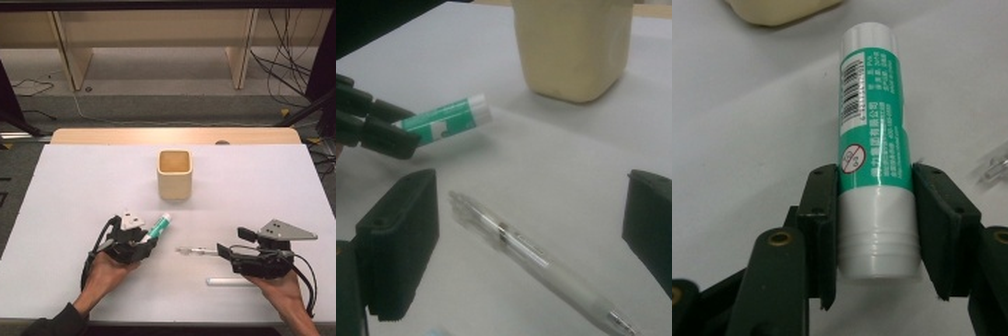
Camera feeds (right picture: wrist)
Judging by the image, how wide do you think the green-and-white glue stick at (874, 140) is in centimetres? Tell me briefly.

2.0 centimeters, roughly.

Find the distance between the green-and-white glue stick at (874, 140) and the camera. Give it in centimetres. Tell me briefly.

I'd estimate 8.6 centimeters.

